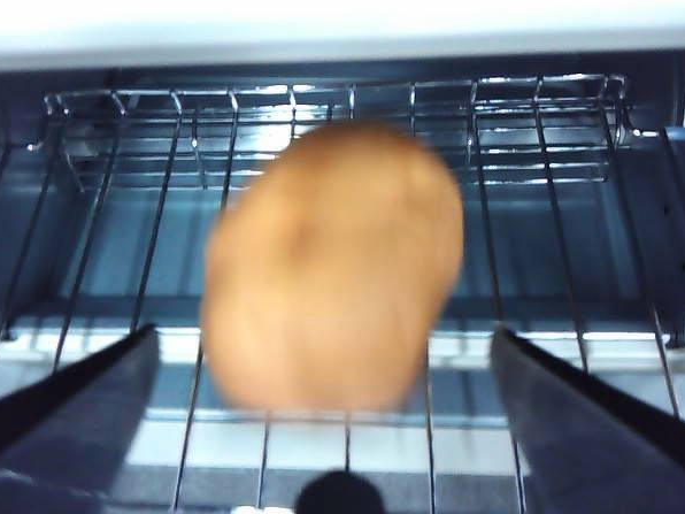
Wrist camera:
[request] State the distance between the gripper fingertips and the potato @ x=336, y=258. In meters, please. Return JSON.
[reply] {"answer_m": 0.026}
